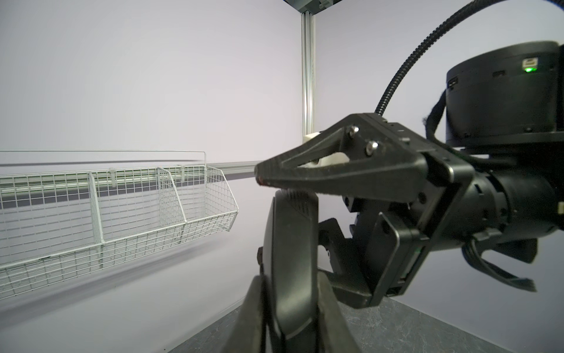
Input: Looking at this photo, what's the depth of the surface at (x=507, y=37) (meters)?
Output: 0.450 meters.
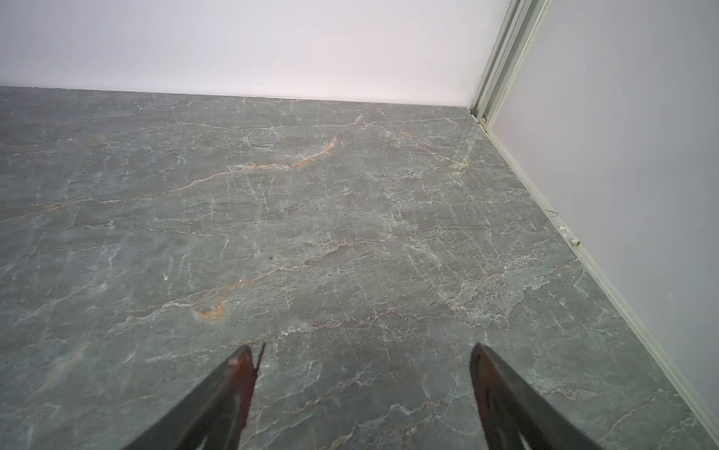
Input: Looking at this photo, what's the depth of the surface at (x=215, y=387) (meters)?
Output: 0.069 meters.
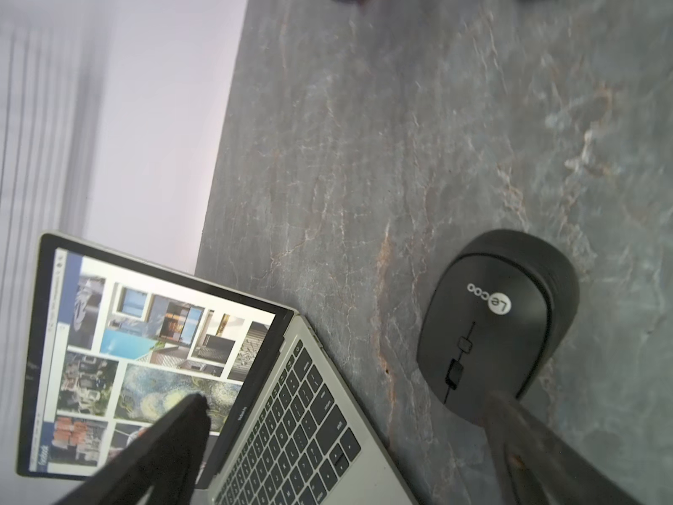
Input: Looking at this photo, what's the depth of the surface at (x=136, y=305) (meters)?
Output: 0.255 meters.
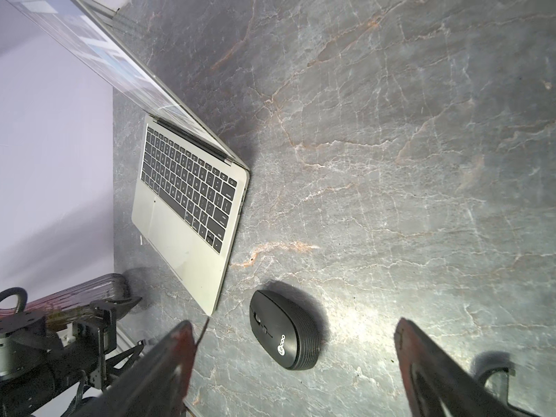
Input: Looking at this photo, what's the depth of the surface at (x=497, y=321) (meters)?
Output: 0.154 meters.
